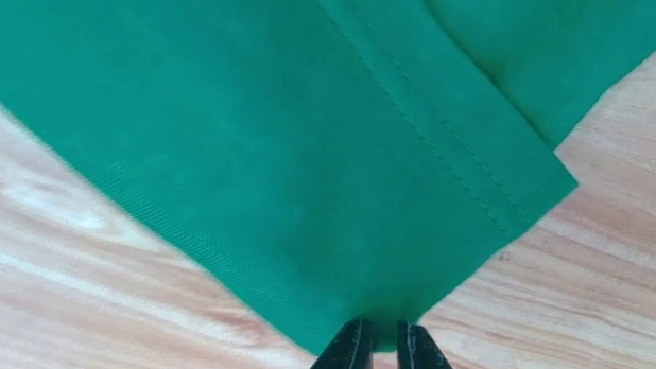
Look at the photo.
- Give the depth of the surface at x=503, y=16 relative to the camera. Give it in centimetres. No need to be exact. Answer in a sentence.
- The camera sees the surface at x=503, y=16 at a depth of 15 cm.
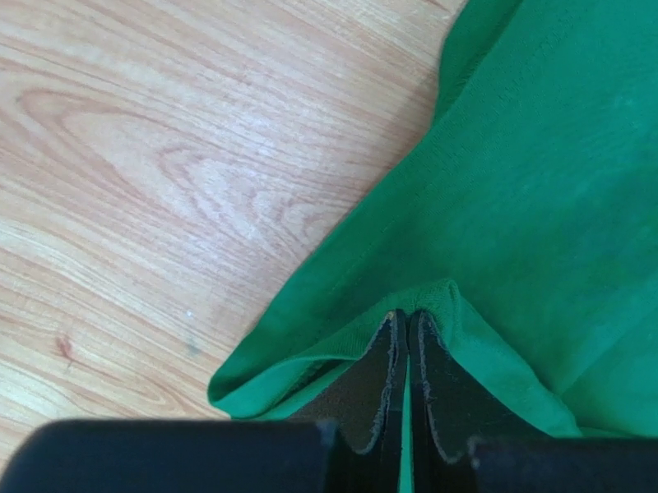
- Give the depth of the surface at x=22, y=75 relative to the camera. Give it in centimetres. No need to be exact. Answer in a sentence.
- The camera sees the surface at x=22, y=75 at a depth of 18 cm.
